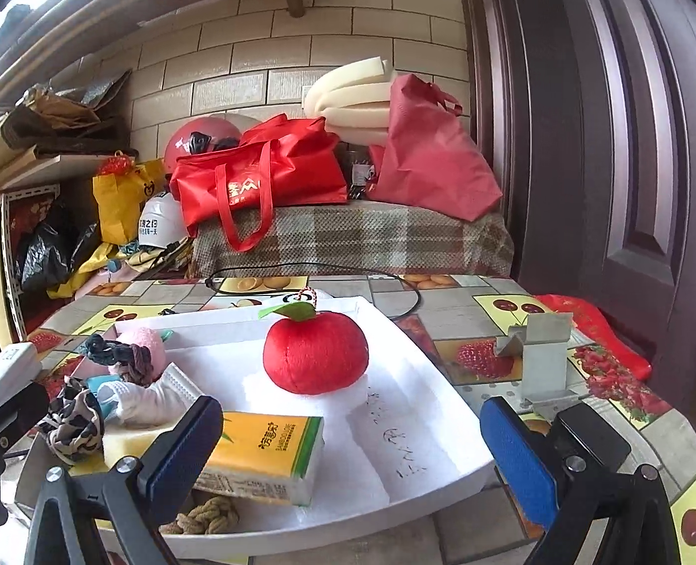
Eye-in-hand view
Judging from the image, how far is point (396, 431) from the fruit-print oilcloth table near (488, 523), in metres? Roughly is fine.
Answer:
Straight line: 0.10 metres.
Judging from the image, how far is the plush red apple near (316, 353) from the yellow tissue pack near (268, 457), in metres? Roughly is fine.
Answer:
Straight line: 0.06 metres.
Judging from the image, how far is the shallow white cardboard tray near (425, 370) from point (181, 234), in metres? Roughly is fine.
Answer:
Straight line: 0.76 metres.
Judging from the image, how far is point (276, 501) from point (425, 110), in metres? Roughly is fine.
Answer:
Straight line: 0.70 metres.
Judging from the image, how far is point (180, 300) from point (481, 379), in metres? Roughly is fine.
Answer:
Straight line: 0.46 metres.
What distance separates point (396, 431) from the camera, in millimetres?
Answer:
It's 205 millimetres away.
